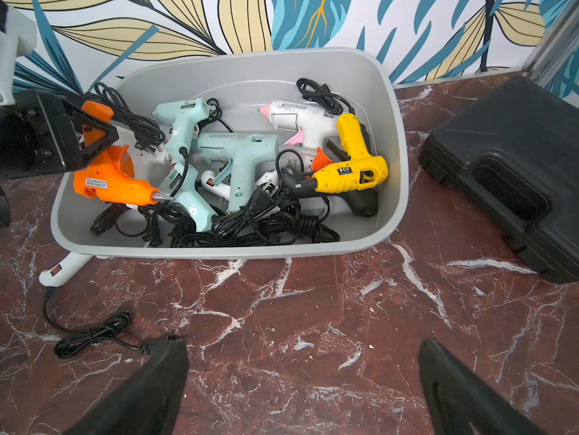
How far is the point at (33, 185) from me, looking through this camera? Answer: Roughly 0.492m from the viewpoint.
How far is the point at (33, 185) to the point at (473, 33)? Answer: I get 0.860m.
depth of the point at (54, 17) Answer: It's 0.383m away.
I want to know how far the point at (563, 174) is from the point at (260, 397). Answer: About 0.442m.
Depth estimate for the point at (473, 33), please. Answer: It's roughly 0.414m from the lens.
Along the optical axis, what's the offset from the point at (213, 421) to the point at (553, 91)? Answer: 0.153m more distance.
